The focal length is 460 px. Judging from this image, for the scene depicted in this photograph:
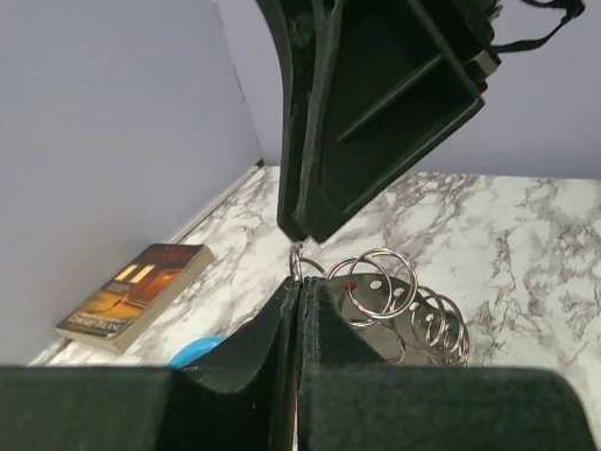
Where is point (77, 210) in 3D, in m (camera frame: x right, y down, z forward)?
(-0.316, -0.021, 0.663)

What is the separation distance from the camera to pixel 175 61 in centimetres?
78.9

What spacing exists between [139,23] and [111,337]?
1.559 feet

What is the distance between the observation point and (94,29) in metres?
0.662

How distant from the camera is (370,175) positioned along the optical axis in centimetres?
16.5

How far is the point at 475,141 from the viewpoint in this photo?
76.9 cm

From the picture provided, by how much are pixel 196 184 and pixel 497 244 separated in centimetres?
53.4

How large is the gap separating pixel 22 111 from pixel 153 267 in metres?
0.267

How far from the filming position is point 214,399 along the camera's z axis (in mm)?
43

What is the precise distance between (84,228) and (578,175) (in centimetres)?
77.2

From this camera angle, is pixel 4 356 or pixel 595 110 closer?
pixel 4 356

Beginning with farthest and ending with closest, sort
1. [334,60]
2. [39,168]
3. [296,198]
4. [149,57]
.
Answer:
[149,57], [39,168], [296,198], [334,60]

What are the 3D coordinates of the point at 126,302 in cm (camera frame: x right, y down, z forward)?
(-23.9, 10.6, 63.9)

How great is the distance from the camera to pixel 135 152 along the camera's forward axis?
29.04 inches

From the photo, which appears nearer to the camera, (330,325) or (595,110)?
(330,325)

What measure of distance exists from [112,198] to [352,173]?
0.626 metres

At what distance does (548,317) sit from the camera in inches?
18.64

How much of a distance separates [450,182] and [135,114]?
20.40 inches

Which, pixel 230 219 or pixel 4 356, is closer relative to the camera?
pixel 4 356

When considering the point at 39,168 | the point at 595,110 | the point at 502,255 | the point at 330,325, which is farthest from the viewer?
the point at 595,110

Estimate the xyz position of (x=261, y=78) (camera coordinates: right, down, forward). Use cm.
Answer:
(-7.6, -28.8, 90.6)

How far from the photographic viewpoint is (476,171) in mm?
796

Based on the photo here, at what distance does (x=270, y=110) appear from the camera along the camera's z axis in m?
0.941
